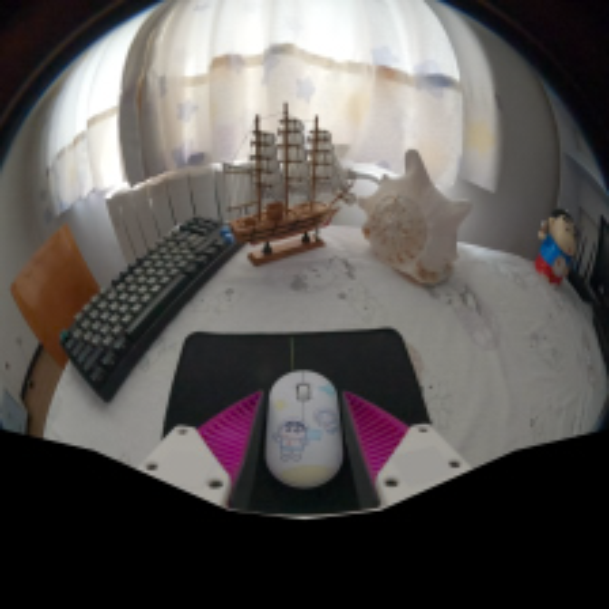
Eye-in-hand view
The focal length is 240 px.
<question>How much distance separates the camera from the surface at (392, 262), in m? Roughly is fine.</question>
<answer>0.37</answer>
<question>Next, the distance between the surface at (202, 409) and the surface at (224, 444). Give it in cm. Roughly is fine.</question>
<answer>13</answer>
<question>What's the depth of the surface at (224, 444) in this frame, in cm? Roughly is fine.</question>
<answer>9</answer>
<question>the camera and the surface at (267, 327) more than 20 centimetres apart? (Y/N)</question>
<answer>Y</answer>
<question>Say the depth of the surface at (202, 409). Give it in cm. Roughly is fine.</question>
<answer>19</answer>
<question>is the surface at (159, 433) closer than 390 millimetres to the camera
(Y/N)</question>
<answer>Y</answer>
